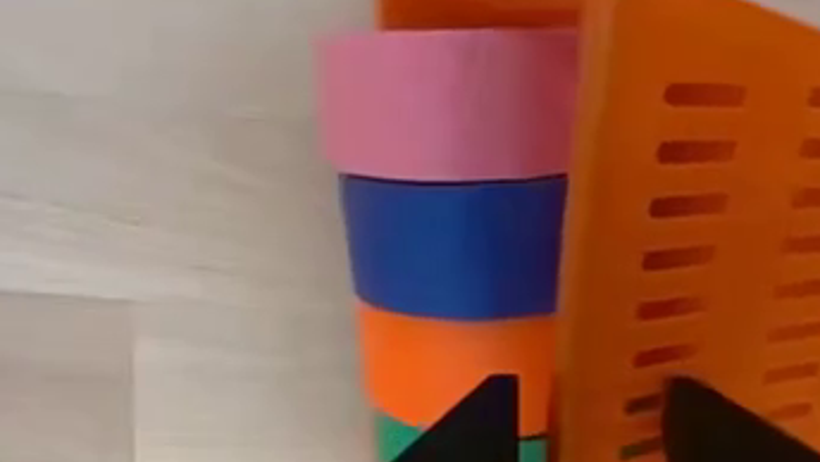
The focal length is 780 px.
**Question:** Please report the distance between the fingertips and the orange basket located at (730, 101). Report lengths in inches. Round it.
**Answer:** 2 in

